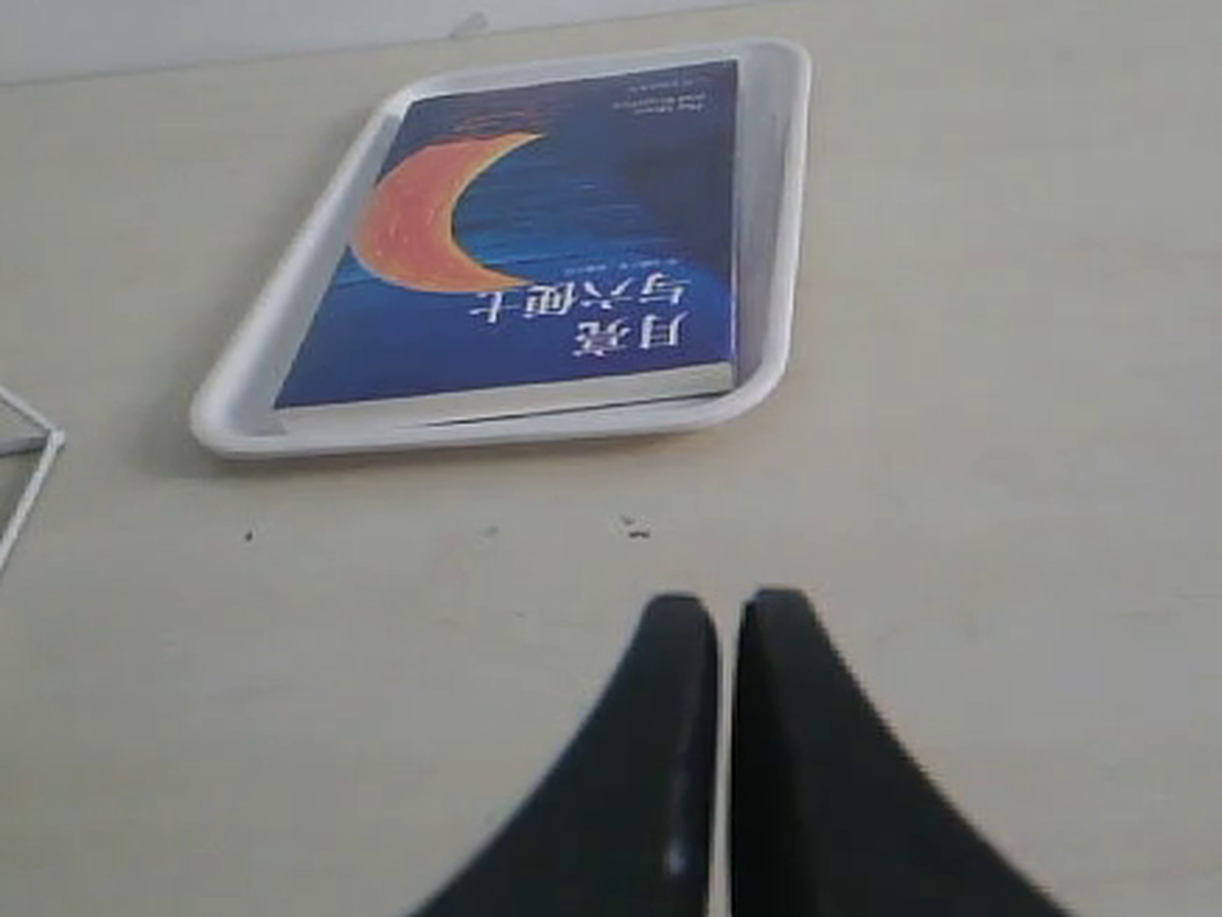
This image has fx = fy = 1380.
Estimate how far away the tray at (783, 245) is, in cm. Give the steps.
Physical span ≈ 19.5 cm
Edges: (276, 267), (799, 230)
Span in the image = sqrt((799 - 276)^2 + (267 - 230)^2) = 524 px
Distance = focal length * physical span / span in the image = 1380 * 19.5 / 524 = 51.4 cm
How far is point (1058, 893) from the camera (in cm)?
27.9
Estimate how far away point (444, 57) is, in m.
0.681
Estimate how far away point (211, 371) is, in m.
0.479
